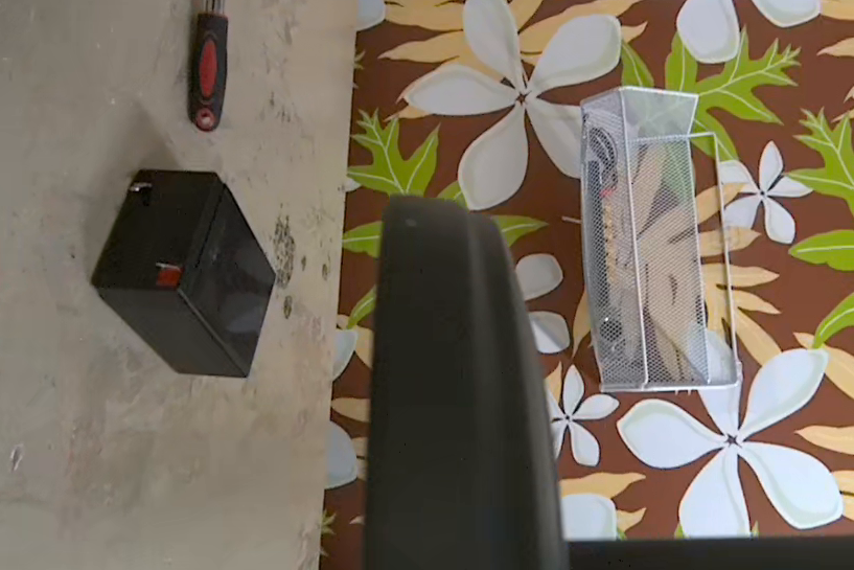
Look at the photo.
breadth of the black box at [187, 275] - 4 inches.
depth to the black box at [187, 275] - 14 inches.
